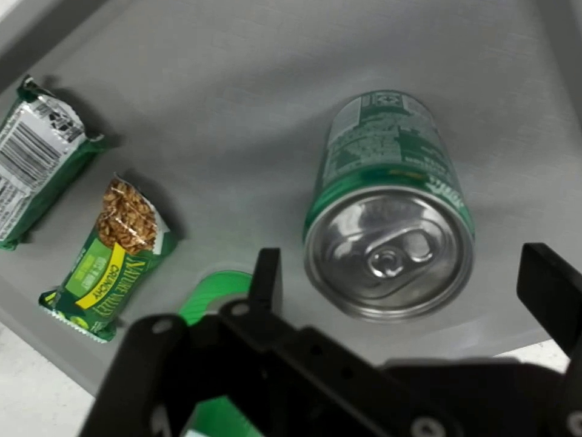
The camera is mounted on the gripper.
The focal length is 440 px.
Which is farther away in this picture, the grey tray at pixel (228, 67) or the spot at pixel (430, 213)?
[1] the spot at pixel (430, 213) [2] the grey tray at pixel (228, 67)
[2] the grey tray at pixel (228, 67)
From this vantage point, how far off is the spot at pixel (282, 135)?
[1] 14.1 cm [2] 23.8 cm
[2] 23.8 cm
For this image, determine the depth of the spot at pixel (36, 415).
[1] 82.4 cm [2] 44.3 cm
[2] 44.3 cm
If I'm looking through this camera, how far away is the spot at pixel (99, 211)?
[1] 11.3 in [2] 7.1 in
[1] 11.3 in
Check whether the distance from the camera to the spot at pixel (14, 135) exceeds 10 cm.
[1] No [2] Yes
[2] Yes
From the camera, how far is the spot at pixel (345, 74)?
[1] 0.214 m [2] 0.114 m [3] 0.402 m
[1] 0.214 m
